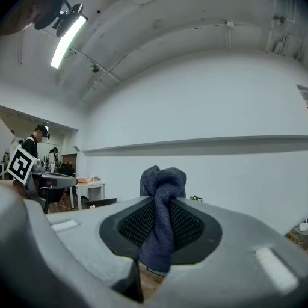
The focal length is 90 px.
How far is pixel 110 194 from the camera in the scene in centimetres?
171.0

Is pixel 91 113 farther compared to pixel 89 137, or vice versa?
pixel 91 113

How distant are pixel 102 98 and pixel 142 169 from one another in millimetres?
2385

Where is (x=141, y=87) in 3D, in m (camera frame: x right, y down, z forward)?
(-0.241, -1.183, 1.393)

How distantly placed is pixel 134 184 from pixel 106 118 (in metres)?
1.50

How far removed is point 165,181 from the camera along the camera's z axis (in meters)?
0.10

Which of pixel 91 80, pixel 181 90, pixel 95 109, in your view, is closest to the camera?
pixel 181 90

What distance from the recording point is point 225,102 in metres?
0.71

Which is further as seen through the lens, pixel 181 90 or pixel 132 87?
pixel 132 87

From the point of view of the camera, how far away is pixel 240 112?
0.62 meters

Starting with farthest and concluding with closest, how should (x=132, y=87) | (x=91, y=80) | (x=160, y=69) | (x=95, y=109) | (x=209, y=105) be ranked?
(x=95, y=109) → (x=91, y=80) → (x=132, y=87) → (x=160, y=69) → (x=209, y=105)

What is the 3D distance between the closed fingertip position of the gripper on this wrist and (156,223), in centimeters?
3.6

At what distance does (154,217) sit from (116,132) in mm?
1629

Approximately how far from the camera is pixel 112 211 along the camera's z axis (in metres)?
0.07

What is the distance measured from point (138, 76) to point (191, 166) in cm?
195.2

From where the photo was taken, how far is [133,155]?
147.2 cm

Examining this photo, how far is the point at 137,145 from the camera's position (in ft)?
4.33

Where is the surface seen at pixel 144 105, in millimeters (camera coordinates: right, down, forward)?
(-160, -730, 1278)

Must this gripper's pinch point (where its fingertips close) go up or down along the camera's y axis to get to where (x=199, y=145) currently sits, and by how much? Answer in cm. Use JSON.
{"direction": "up", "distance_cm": 14.5}

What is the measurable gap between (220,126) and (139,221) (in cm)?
99.1

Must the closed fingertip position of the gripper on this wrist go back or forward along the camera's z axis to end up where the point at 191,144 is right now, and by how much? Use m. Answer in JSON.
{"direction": "forward", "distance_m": 0.901}

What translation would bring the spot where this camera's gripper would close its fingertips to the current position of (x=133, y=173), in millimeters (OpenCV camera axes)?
(-339, 252, 1332)

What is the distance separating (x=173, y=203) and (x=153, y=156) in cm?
118.0

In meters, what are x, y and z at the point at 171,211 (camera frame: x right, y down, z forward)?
(0.019, 0.067, 0.094)

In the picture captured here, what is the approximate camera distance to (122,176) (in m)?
1.56

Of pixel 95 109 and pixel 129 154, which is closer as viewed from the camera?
pixel 129 154

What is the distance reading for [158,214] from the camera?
3.77 inches
